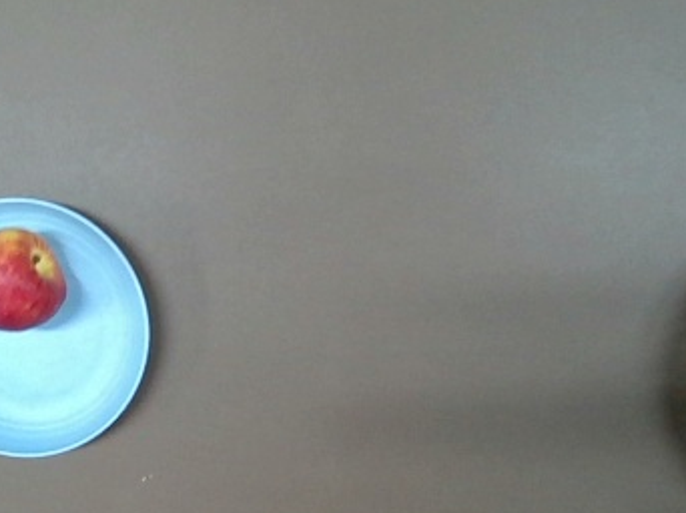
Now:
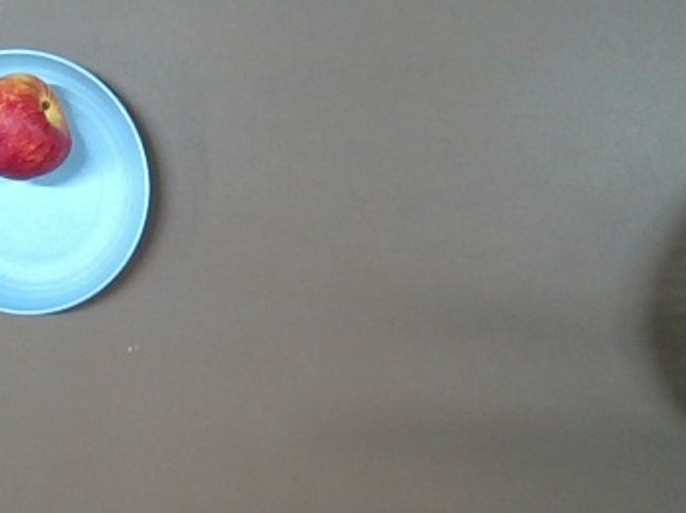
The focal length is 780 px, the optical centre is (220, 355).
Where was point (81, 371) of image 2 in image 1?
[95, 505]
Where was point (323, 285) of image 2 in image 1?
[332, 398]
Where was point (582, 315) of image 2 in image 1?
[597, 404]
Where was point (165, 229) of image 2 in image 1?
[168, 357]
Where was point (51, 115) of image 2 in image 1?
[42, 267]
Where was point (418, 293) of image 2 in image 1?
[428, 398]
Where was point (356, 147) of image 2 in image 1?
[350, 260]
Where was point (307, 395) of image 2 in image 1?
[327, 509]
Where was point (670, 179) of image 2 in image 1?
[670, 262]
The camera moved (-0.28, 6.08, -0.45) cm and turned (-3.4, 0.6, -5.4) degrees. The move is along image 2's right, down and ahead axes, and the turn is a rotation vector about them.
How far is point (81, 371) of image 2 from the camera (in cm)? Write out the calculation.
Same point in image 1: (95, 505)
Lens distortion: small
Without the rotation = (95, 505) rotated by (3.4, -0.6, 5.4) degrees = (76, 445)
Disparity in y = 445 - 371 = 74 px
Pixels from centre = 445 - 355 = 90 px
Depth = (focal length * move down - pixels from centre * move ahead) / disparity = (780 * 6.08 - 90 * (-0.45)) / 74 = (4742.4 - (-40.5)) / 74 = 4782.9 / 74 = 64.6 cm
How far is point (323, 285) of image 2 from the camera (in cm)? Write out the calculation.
Same point in image 1: (332, 398)
Lens distortion: small
Without the rotation = (332, 398) rotated by (3.4, -0.6, 5.4) degrees = (321, 362)
Disparity in y = 362 - 285 = 77 px
Pixels from centre = 362 - 355 = 7 px
Depth = (focal length * move down - pixels from centre * move ahead) / disparity = (780 * 6.08 - 7 * (-0.45)) / 77 = (4742.4 - (-3.15)) / 77 = 4745.55 / 77 = 61.6 cm
